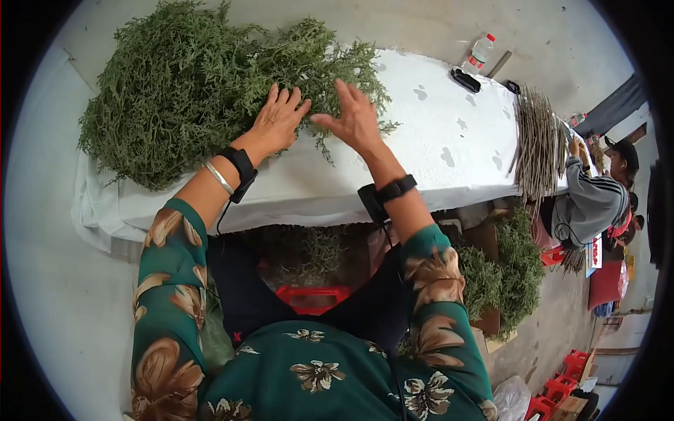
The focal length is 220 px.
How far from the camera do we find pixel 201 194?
24.9 cm

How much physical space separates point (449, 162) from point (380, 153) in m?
0.262

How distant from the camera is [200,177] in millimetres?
253

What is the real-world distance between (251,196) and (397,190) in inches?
11.34

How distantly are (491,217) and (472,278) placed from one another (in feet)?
0.988

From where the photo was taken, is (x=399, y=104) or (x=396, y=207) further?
(x=399, y=104)

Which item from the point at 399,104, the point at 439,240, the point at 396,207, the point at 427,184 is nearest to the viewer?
the point at 439,240

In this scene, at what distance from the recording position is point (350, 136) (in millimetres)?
327

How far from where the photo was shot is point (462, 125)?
0.506 m

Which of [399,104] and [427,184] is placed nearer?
[427,184]

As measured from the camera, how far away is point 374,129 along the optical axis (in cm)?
34.2

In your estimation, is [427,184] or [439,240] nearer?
[439,240]

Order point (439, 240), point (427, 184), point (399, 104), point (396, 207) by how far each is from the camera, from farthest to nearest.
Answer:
point (399, 104)
point (427, 184)
point (396, 207)
point (439, 240)

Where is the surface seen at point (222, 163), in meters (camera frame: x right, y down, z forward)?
(-0.162, -0.075, 0.275)

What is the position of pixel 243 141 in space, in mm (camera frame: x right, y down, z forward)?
(-144, -114, 300)

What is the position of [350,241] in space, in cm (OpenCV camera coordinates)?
(7.1, 12.7, 102.8)

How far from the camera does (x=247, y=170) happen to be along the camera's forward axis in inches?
12.10

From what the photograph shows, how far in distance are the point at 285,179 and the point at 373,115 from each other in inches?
8.57

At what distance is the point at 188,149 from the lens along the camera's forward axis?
34.7 cm

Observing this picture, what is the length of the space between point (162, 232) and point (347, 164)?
0.366 meters

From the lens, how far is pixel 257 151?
316mm

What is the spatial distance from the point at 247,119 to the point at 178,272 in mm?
299

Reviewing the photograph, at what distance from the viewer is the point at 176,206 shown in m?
0.233
